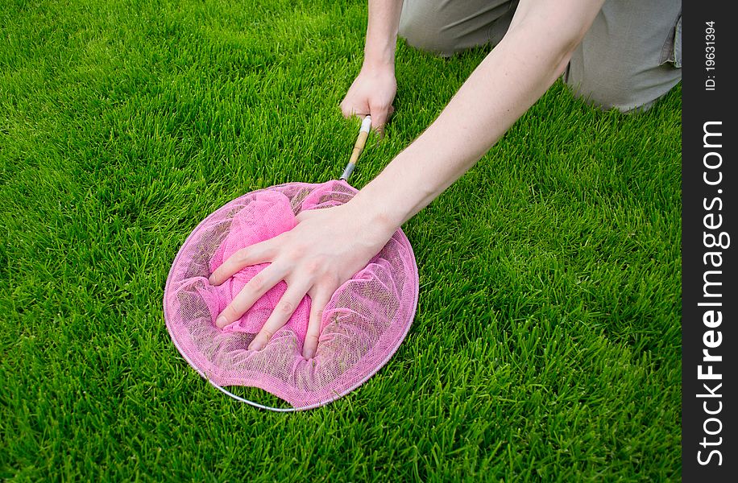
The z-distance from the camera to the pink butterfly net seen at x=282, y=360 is 74 centimetres.
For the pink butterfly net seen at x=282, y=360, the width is 26 centimetres.
